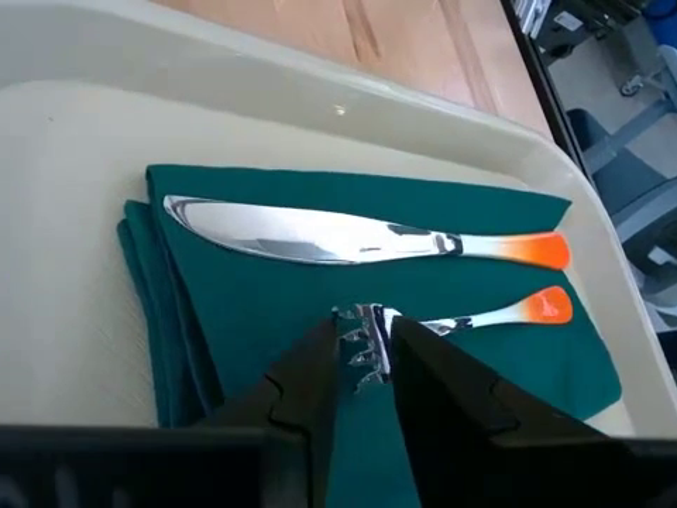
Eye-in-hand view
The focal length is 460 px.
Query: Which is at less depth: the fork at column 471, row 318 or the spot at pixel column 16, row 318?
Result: The spot at pixel column 16, row 318.
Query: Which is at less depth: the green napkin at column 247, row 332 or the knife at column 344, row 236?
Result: The green napkin.
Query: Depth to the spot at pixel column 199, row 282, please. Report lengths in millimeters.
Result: 125 millimeters.
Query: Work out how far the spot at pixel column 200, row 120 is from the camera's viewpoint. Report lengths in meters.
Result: 0.162 meters.
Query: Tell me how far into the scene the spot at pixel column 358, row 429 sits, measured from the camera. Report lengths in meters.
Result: 0.138 meters.
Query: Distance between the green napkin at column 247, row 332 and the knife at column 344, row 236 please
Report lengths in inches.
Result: 2.3 inches.
